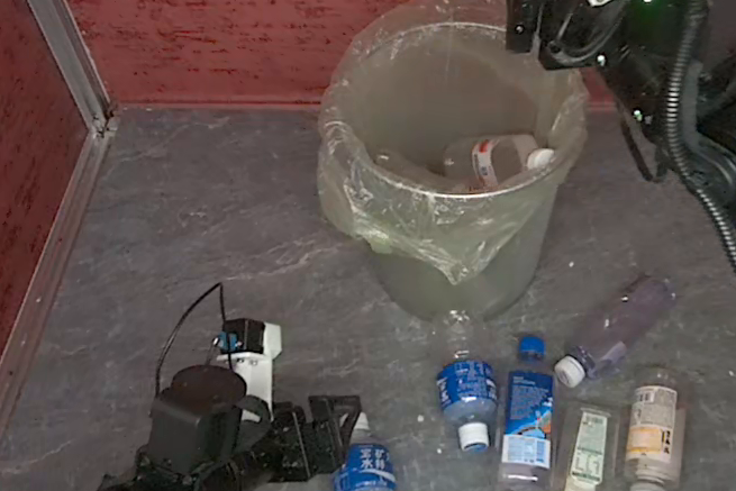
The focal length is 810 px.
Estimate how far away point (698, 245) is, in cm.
108.6
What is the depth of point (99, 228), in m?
1.105
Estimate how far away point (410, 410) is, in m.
0.937
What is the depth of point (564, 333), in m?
1.000
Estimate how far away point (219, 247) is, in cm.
108.8
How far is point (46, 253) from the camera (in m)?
1.138
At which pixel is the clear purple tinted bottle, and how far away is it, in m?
(648, 300), 1.015 m
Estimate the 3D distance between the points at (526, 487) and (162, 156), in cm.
70.5
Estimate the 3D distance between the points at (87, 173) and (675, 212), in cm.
86.4
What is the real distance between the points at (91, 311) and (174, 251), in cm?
12.5
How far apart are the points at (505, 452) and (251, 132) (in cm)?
63.1
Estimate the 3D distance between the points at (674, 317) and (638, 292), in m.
0.059
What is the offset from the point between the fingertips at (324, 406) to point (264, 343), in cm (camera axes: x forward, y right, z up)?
-7.5, -4.3, 7.7
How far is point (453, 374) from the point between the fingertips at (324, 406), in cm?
15.5
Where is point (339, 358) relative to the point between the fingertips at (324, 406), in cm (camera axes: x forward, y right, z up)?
16.5, -0.7, 1.3
